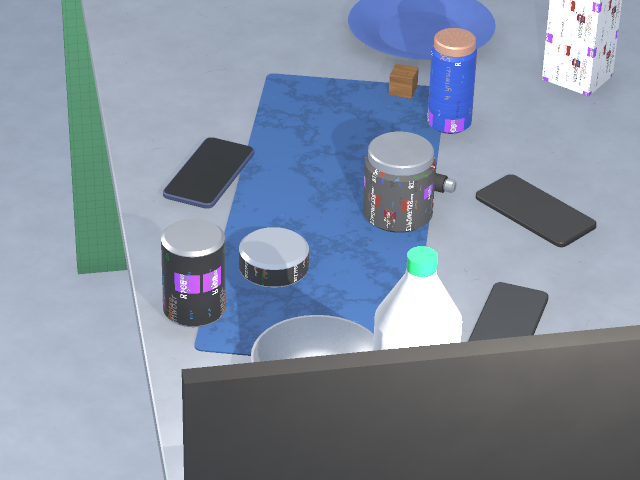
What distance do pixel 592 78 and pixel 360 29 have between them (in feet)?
1.145

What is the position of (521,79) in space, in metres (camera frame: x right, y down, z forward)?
(0.283, -0.226, 2.883)

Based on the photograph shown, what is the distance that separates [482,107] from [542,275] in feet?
1.268

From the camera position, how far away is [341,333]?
237.0cm

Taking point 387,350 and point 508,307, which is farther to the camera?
point 508,307

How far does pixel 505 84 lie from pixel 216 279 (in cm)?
67.5

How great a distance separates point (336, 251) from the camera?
2538 mm

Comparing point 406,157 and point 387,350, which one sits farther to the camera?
point 406,157

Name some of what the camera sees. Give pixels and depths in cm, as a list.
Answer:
- can (273, 257): 246.6 cm
- phone (536, 210): 260.9 cm

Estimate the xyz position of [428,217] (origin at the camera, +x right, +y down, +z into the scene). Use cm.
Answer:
(13.6, -2.8, 257.8)

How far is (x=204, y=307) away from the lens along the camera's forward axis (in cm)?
239.1

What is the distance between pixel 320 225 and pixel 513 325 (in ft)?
1.003

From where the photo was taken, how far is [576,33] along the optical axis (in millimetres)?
2809

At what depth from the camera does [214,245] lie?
92.74 inches

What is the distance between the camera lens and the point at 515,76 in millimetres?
2889

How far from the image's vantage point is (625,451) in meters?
1.902

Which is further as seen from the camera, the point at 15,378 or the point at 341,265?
the point at 15,378

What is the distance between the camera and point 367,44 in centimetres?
290.9
